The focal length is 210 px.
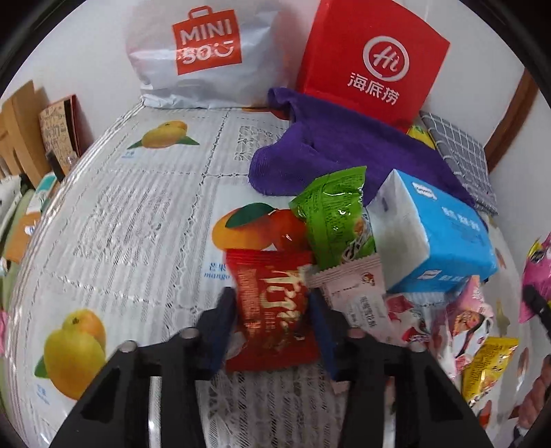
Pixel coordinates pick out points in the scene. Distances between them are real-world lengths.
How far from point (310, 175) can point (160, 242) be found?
0.423ft

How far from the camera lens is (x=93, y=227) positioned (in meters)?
0.128

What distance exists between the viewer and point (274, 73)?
24.2 cm

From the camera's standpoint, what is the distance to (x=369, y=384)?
4.8cm

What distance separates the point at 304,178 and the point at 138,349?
165 millimetres

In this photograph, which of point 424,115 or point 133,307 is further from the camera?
point 424,115

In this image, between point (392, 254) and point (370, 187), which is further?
point (370, 187)

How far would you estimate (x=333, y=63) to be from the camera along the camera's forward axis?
0.233 m

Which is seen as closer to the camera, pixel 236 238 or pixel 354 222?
pixel 354 222

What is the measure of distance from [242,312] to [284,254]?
43 mm

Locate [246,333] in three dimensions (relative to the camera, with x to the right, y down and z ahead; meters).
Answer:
(-0.012, 0.046, 0.097)

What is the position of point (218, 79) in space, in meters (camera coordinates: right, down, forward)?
(-0.072, -0.220, 0.223)

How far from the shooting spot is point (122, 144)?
0.190 m

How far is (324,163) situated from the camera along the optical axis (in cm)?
16.5

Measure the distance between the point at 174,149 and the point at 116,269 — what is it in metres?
0.142

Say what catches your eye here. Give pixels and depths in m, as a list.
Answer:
- red snack packet (276,310): 0.101 m

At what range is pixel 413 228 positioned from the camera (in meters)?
0.127

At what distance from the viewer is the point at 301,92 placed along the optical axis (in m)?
0.289
